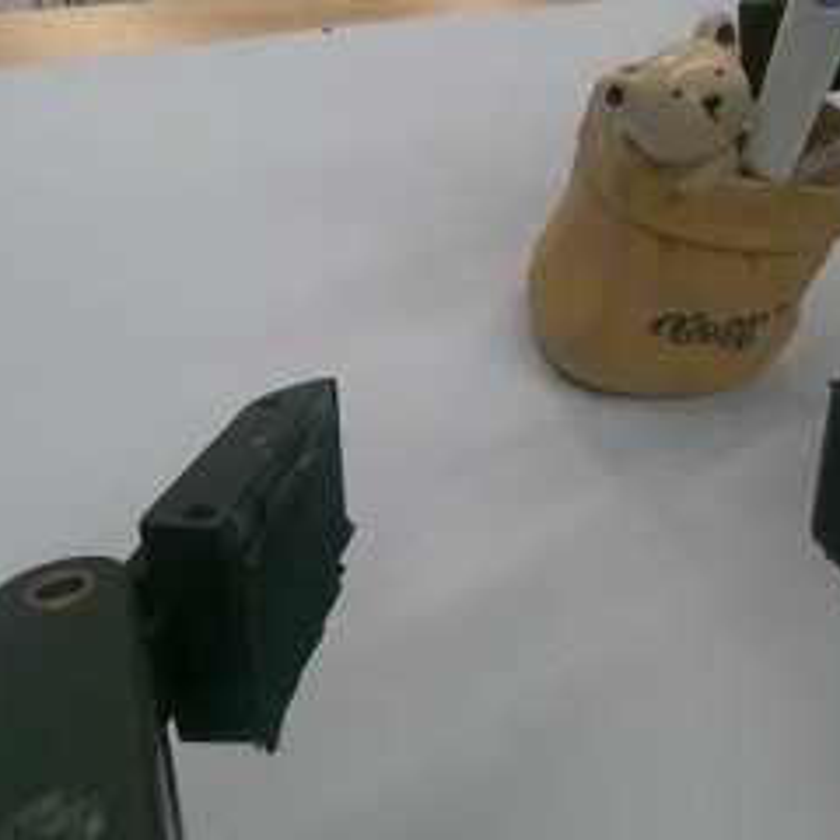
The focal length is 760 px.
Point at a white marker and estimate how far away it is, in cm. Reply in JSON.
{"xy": [817, 47], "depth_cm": 14.1}
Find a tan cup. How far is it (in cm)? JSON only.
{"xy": [670, 274], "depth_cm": 20.0}
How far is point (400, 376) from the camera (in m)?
0.229
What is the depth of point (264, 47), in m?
0.356
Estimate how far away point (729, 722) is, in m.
0.172
